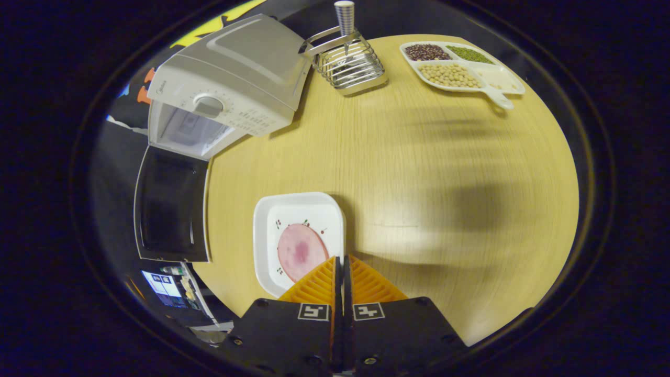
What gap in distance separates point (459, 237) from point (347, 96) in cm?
23.1

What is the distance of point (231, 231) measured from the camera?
0.30 metres

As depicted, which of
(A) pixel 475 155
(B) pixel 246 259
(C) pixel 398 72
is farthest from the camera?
(B) pixel 246 259

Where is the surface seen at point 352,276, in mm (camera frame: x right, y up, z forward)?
(12, -70, 108)

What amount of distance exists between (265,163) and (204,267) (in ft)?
1.84

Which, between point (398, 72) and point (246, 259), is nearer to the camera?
point (398, 72)

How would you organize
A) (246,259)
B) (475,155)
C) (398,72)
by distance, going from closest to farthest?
1. (475,155)
2. (398,72)
3. (246,259)

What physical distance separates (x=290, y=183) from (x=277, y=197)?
0.109ft

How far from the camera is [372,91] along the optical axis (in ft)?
0.58

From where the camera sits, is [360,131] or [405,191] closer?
[405,191]

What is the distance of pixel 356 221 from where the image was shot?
16.5 centimetres

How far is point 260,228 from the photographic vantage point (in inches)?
8.44

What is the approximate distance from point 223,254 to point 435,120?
19.46 inches

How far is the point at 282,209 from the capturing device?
0.686ft

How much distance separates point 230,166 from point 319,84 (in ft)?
0.94

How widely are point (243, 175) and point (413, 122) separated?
1.006 feet

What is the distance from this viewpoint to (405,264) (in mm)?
132

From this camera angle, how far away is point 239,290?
0.27m

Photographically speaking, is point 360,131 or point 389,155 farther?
point 360,131

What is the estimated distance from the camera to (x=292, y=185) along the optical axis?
0.714 feet

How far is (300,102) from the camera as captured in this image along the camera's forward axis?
245mm

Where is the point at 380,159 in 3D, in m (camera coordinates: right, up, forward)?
(0.045, 0.036, 0.162)

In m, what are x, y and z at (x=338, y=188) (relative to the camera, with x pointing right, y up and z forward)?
(0.002, 0.005, 0.181)
